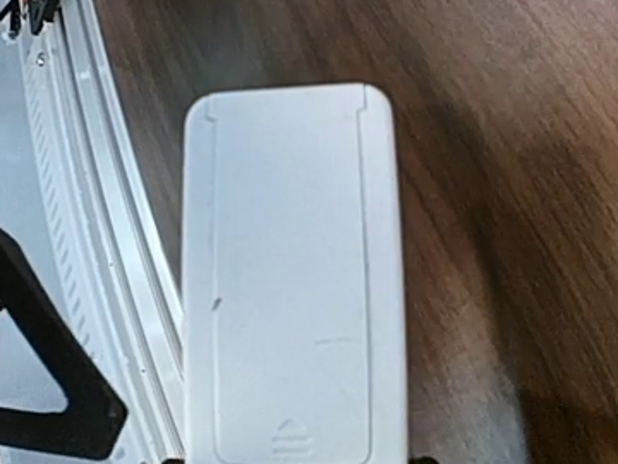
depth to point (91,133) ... 30 cm.
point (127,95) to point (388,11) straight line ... 16 cm.
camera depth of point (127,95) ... 26 cm.
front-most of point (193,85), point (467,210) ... Point (467,210).
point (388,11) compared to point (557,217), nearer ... Point (557,217).
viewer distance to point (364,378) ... 9 cm.
